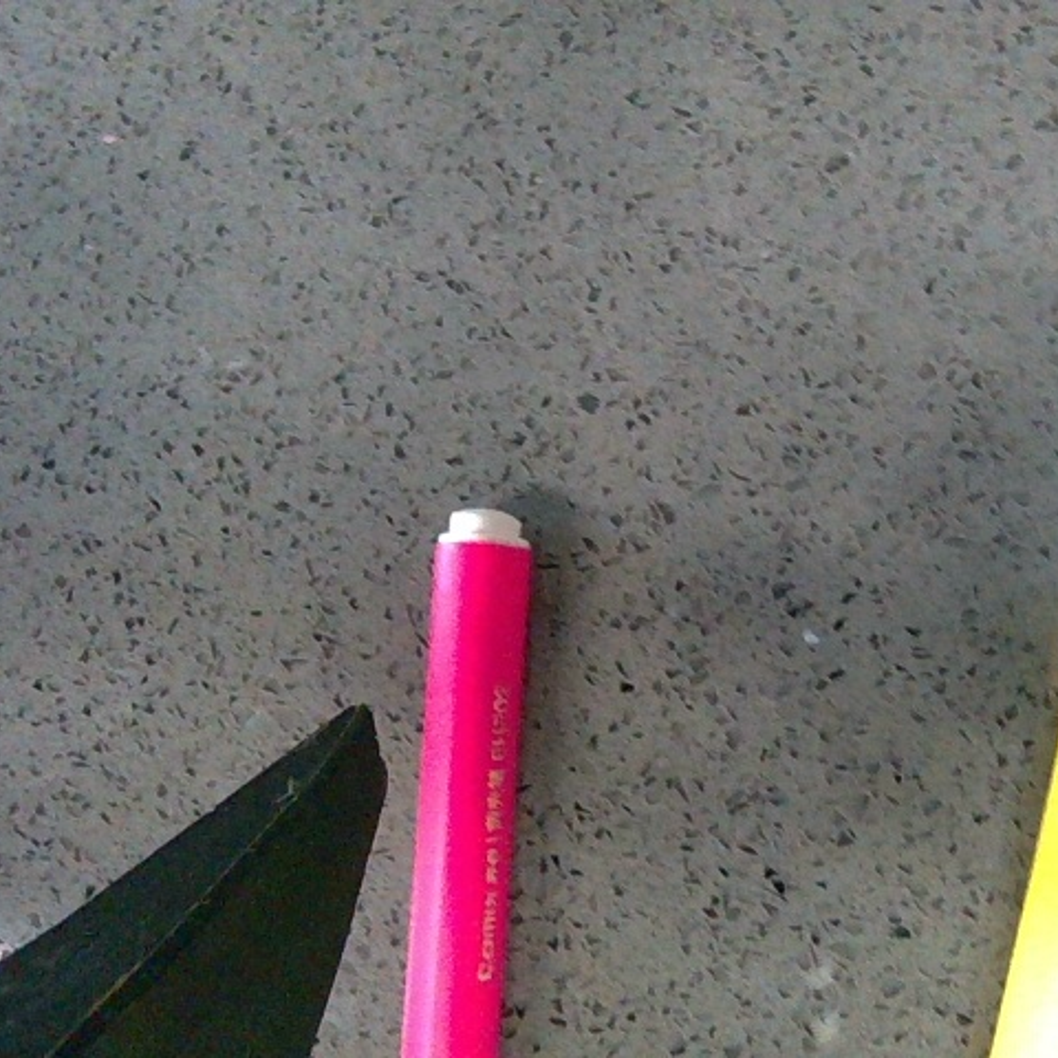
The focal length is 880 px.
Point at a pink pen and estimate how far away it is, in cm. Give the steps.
Location: (481, 556)
Edges: (419, 781), (513, 788)
Apparent size = sqrt((513 - 419)^2 + (788 - 781)^2) = 94 px
True size: about 1.5 cm
Depth = focal length * true size / apparent size = 880 * 1.5 / 94 = 14.0 cm
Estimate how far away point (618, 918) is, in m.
0.143
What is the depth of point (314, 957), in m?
0.085
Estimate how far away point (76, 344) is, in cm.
17.3
